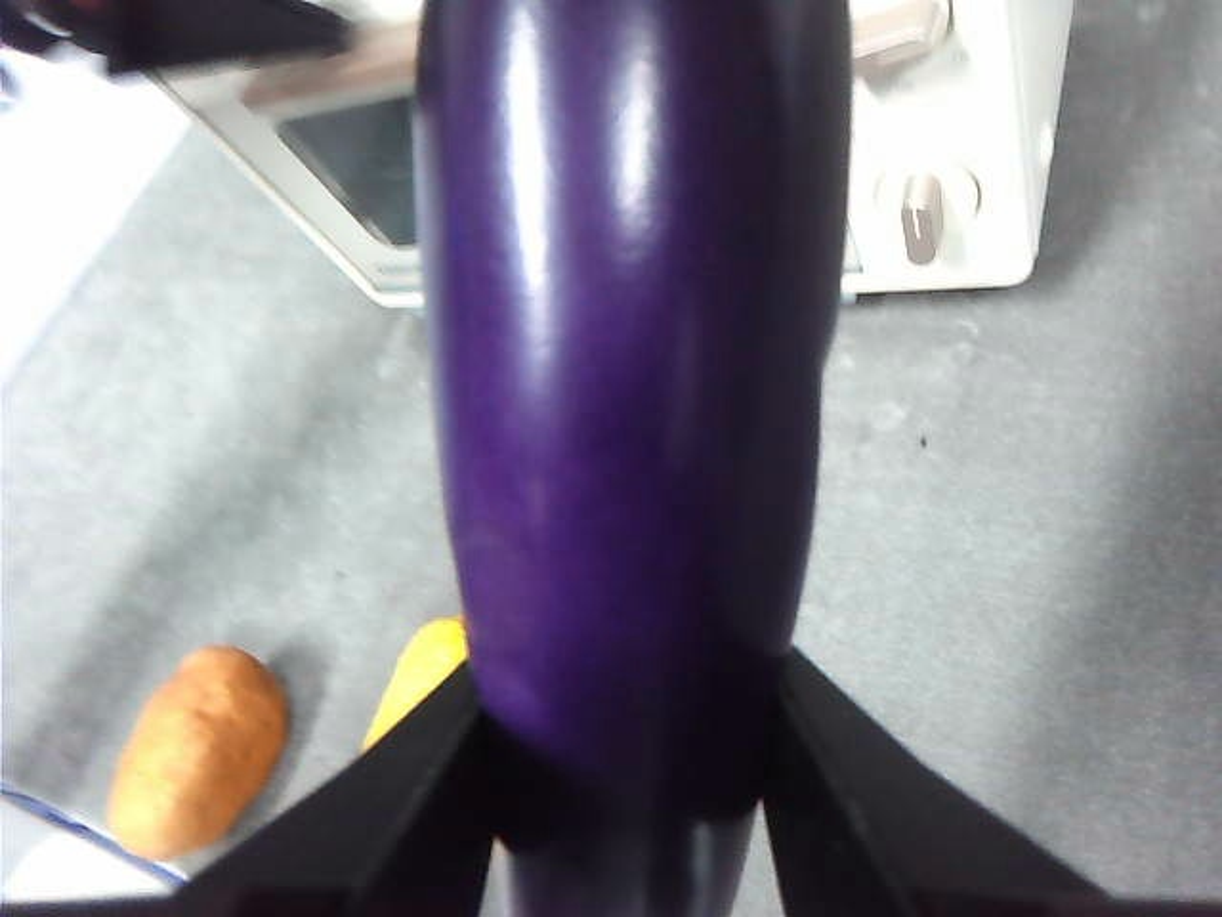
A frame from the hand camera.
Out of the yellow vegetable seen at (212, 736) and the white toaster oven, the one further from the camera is the yellow vegetable.
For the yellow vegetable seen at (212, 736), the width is 61 mm.
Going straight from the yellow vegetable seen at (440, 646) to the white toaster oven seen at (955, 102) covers 278 mm.
